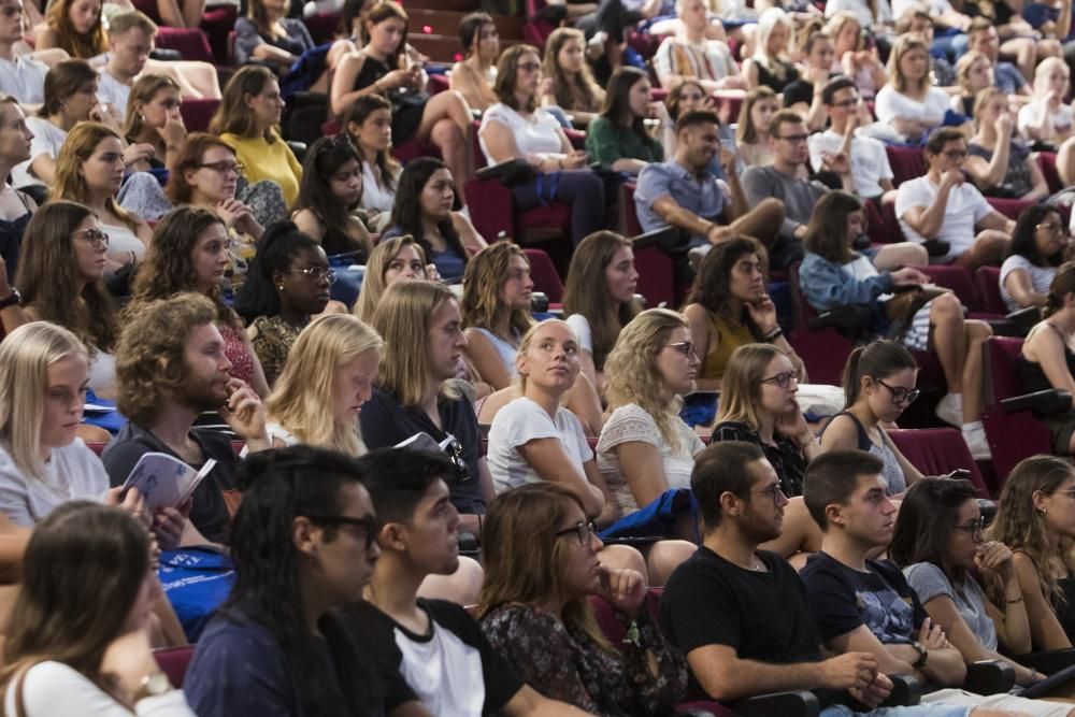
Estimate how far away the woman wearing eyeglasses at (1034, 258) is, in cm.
1066.4
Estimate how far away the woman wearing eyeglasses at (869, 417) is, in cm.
746.6
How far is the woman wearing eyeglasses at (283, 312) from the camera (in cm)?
679.6
